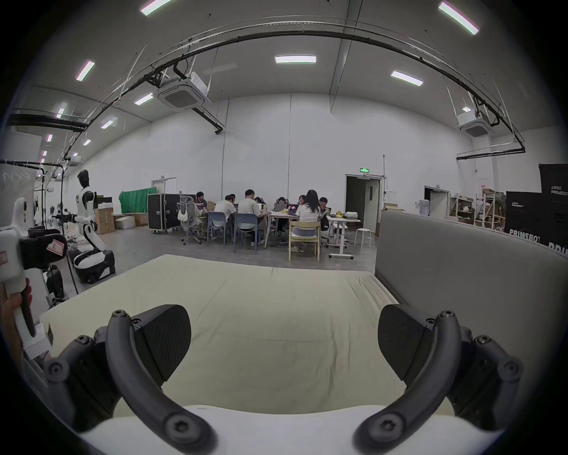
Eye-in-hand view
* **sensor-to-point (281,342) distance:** 0.6 meters
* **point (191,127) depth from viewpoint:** 5.9 meters
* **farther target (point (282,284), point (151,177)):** point (151,177)
